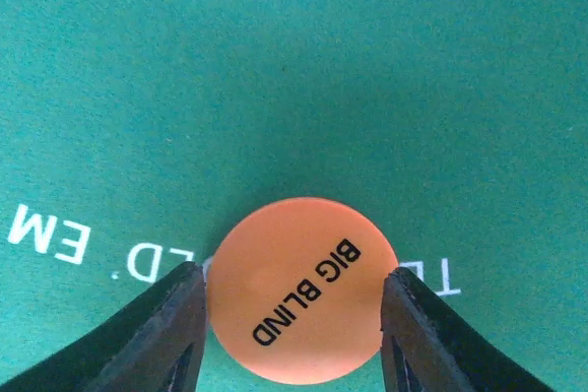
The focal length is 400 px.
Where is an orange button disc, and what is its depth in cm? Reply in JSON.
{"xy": [297, 275], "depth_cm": 9.5}
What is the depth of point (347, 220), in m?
0.095
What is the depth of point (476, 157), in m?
0.101
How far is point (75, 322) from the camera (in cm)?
10.1
